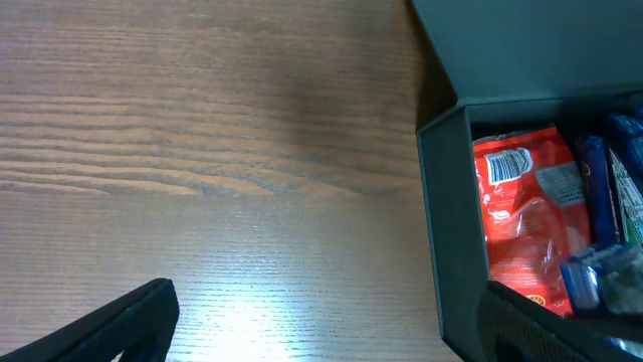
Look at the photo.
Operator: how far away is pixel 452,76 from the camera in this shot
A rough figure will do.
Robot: About 212 mm.
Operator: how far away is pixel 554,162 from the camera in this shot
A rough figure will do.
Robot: About 240 mm.
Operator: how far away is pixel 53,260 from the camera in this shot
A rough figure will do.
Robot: About 257 mm.
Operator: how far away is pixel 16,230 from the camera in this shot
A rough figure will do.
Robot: About 256 mm.
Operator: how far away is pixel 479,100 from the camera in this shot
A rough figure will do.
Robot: About 206 mm.
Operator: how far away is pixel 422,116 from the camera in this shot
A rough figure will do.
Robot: About 288 mm.
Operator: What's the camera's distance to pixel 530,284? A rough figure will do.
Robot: About 222 mm.
